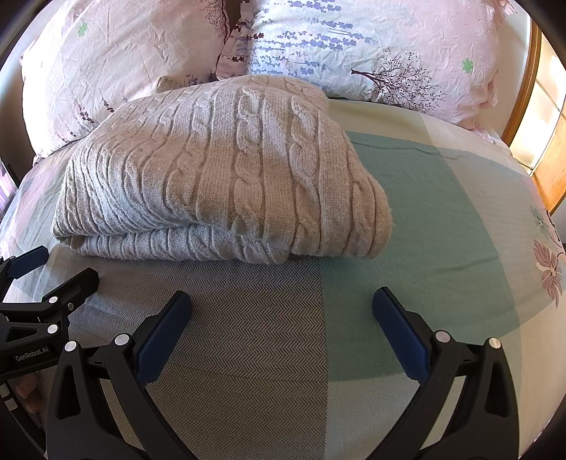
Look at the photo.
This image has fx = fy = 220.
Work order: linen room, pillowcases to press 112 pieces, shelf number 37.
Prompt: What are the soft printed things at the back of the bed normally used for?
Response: They are pillows, normally used to rest your head on while sleeping.

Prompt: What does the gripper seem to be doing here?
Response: It seems to be handling or folding a knitted piece of fabric on a bed.

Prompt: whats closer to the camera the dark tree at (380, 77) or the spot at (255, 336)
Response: the spot at (255, 336)

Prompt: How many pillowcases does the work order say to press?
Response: 112 pieces

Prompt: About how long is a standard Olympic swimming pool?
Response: An Olympic swimming pool is 50 metres long.

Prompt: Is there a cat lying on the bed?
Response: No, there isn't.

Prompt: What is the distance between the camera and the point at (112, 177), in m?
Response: 0.091m

